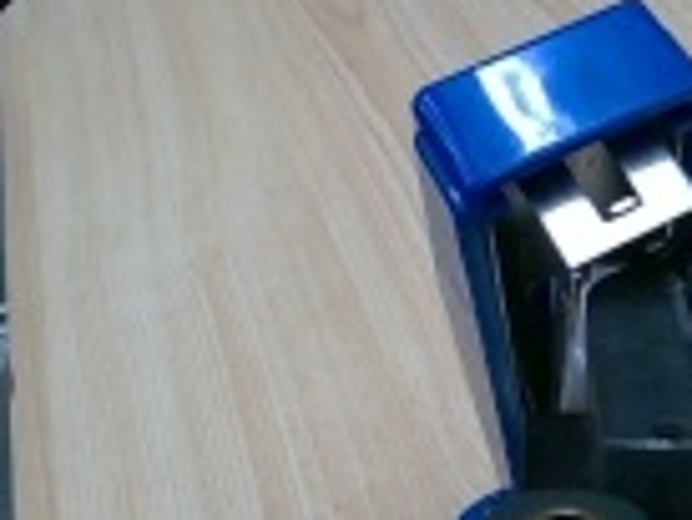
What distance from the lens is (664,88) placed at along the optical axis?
94mm

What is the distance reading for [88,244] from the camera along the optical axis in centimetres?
33.9

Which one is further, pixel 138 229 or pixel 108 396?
pixel 138 229

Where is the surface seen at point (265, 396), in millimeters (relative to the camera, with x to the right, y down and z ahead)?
(-18, 32, 266)

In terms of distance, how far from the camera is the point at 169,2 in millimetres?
454

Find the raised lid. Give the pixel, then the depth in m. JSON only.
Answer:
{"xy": [568, 88], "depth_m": 0.098}

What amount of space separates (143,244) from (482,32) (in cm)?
12.8

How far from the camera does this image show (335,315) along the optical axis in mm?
280

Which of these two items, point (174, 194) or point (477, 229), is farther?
point (174, 194)

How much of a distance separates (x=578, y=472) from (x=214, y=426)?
188 millimetres

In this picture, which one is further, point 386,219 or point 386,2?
point 386,2

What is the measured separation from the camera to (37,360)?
305 millimetres

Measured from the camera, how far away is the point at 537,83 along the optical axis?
10.0 centimetres

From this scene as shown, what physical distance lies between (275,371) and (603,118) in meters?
0.185

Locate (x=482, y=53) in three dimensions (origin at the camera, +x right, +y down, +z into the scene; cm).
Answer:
(4.5, -6.7, 35.5)

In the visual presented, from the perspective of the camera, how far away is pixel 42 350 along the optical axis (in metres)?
0.307

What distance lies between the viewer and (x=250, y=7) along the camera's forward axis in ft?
1.412
